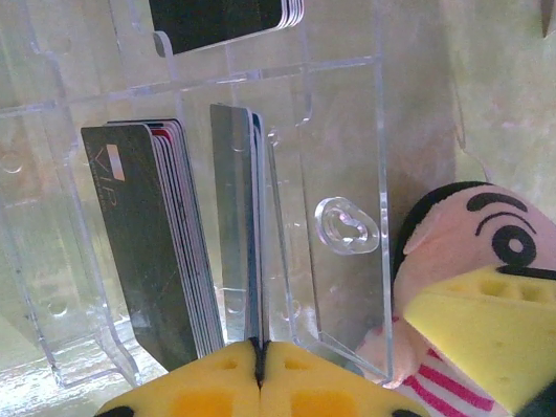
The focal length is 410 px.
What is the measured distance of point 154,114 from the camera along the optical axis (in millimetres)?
173

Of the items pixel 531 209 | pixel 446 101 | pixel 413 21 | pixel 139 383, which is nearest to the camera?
pixel 139 383

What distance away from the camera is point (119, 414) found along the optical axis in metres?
0.060

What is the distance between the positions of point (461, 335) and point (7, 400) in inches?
7.25

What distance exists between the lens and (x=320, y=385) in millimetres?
71

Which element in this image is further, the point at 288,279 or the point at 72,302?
the point at 288,279

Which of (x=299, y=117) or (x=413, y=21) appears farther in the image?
(x=413, y=21)

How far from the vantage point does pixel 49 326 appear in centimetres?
16.7

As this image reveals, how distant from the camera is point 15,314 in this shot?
15.9 centimetres

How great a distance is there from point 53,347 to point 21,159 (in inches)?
3.17

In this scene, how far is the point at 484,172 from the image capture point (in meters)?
0.303

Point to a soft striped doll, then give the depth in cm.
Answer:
(466, 243), 20.1 cm

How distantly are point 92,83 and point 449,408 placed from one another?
0.224 meters

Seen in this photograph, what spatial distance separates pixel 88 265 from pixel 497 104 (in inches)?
11.15

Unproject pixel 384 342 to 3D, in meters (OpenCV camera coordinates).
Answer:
(0.053, 0.067, 0.207)

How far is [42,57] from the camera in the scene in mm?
147

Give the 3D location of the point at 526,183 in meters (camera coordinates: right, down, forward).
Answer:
(0.197, -0.019, 0.335)

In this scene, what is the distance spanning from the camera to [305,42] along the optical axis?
8.02 inches

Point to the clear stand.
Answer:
[340, 149]
